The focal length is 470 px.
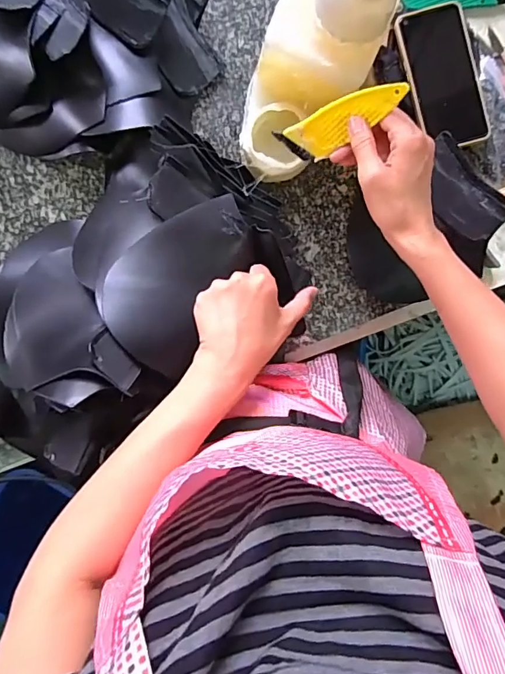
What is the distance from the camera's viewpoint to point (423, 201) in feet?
1.311

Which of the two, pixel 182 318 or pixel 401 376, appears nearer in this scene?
pixel 182 318

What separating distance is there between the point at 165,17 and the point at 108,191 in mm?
193

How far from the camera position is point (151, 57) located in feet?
1.562

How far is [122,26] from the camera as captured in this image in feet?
1.513

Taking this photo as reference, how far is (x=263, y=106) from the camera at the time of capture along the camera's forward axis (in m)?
0.473

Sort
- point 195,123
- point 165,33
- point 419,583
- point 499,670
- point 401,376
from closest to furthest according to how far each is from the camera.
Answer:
point 499,670, point 419,583, point 165,33, point 195,123, point 401,376

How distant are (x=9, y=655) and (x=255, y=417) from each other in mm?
238

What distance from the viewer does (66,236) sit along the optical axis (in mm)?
530

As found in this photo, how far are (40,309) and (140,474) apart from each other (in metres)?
0.231

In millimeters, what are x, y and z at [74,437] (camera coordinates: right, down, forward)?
(-189, 104, 508)

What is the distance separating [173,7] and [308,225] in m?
0.276

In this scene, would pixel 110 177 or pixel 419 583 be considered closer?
pixel 419 583

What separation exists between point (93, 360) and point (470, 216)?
1.425 ft

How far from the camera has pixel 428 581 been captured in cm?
22.2

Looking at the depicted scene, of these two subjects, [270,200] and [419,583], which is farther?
[270,200]

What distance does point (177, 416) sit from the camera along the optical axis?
1.302 ft

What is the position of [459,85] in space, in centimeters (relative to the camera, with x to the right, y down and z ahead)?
(24.4, -29.7, 52.0)

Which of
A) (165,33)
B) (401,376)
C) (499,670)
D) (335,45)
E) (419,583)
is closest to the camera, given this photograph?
(499,670)

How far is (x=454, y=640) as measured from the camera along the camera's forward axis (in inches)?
7.93

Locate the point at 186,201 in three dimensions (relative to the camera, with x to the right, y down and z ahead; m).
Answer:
(-0.069, -0.142, 0.471)

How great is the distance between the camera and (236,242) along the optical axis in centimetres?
46.8

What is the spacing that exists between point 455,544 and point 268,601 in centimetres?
9.6
